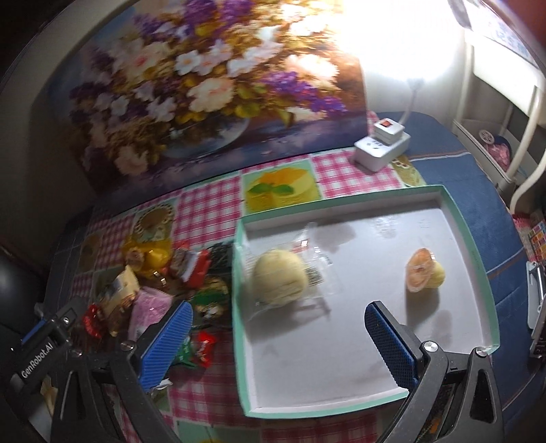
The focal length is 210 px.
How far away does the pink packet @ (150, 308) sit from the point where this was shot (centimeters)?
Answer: It's about 19.3 cm away.
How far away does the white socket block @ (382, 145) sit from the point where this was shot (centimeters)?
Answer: It's about 27.3 cm away.
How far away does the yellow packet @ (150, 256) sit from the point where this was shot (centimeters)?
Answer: It's about 25.3 cm away.
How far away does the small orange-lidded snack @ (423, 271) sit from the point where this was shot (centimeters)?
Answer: It's about 17.1 cm away.
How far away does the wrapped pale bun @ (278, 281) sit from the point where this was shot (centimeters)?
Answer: It's about 20.0 cm away.
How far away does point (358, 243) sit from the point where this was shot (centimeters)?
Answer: It's about 23.8 cm away.
